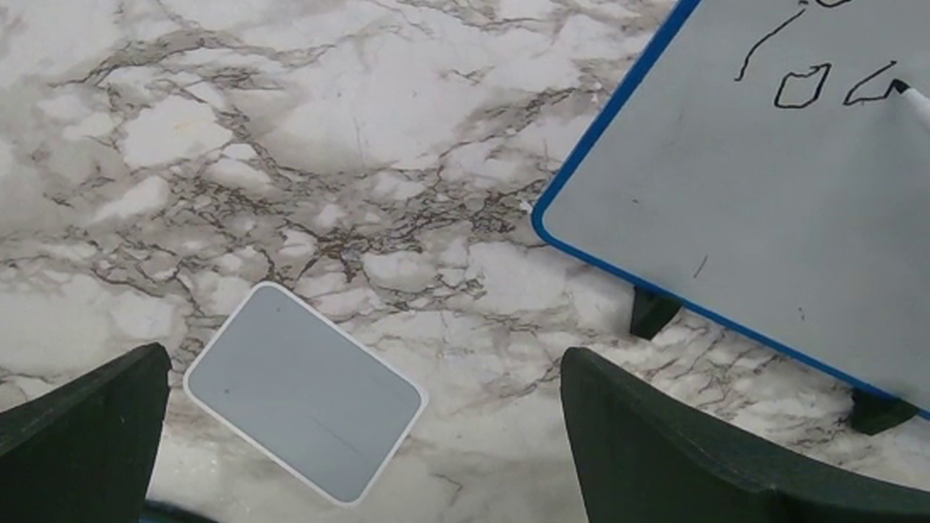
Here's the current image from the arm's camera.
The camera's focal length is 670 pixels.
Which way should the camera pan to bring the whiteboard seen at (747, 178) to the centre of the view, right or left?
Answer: Right.
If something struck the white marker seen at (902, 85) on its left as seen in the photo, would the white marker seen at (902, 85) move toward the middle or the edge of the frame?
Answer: The edge.
